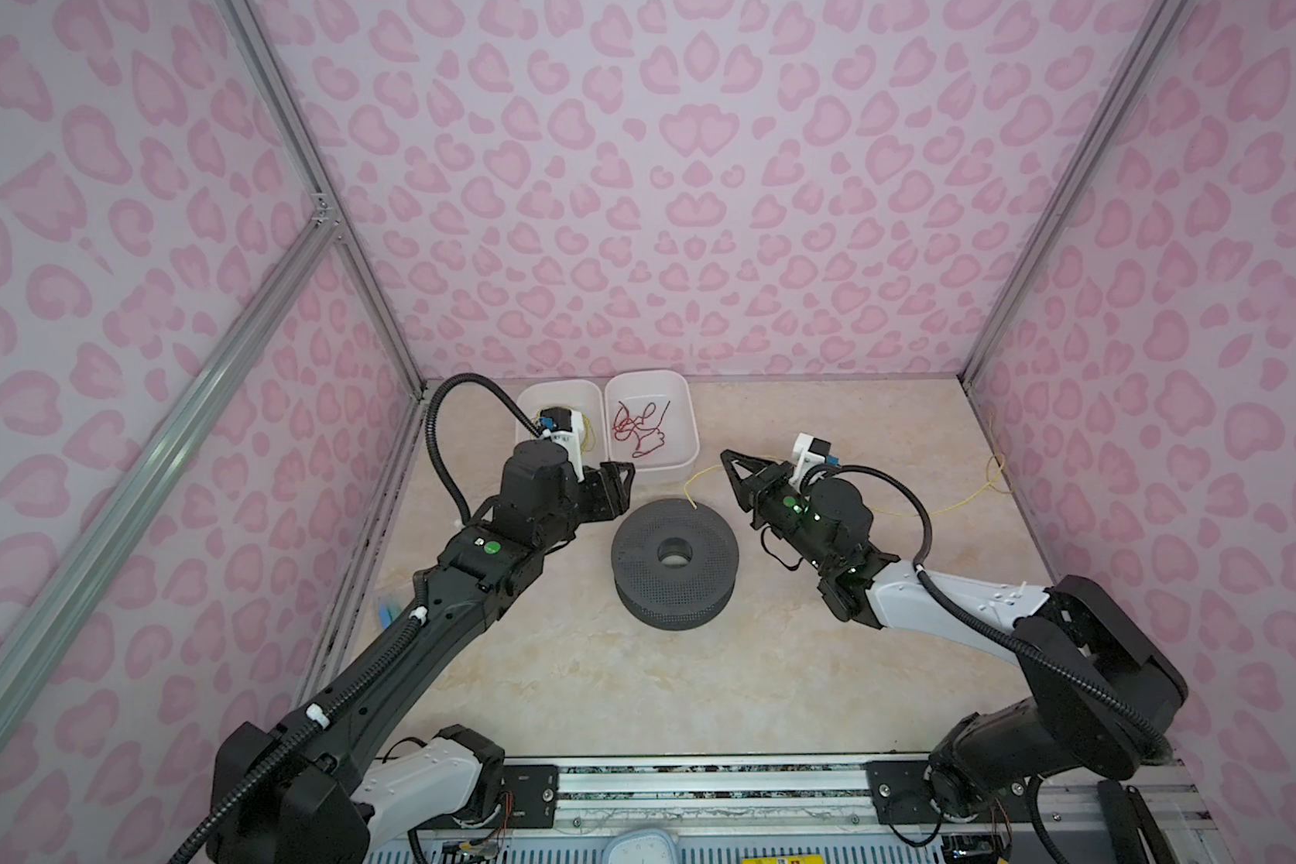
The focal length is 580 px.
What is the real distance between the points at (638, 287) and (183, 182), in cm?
66.0
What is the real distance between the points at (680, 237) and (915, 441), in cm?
60.0
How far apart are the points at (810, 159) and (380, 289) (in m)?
0.795
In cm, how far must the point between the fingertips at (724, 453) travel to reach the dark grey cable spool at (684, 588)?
21.5
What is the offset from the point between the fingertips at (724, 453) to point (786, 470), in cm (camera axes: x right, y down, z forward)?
7.0, 1.8, -8.6
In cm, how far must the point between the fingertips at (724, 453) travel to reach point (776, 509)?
12.3
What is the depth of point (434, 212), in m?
0.974
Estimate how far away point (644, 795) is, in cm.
76.5
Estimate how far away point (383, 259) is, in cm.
103.9
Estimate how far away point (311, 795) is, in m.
0.382
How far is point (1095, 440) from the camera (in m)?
0.933
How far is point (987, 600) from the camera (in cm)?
52.2
